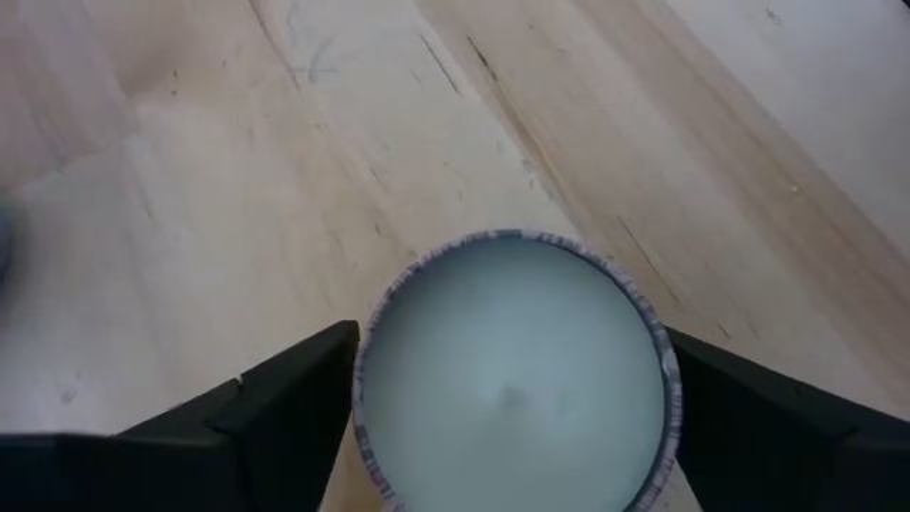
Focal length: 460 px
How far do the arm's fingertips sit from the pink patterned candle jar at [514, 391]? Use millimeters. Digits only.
26
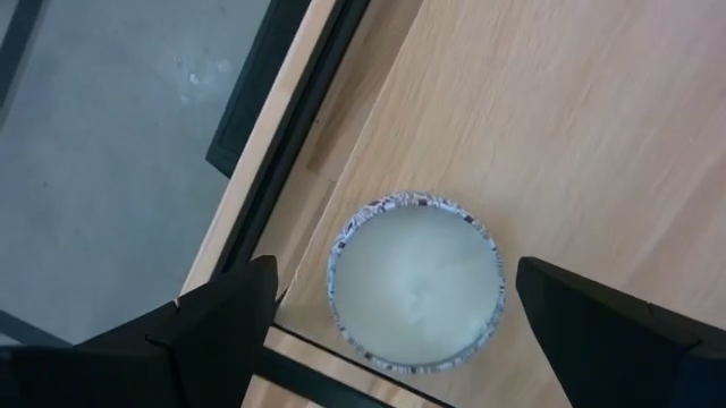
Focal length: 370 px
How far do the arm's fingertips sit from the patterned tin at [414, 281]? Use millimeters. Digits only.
26
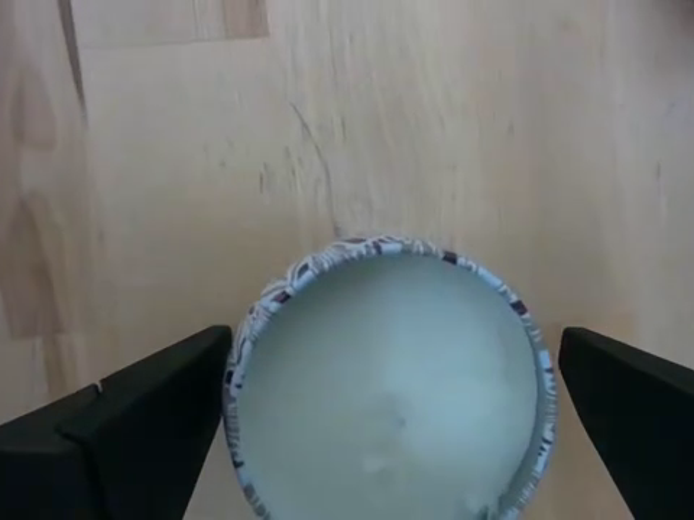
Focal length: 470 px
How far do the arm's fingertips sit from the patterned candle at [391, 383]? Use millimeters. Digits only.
9
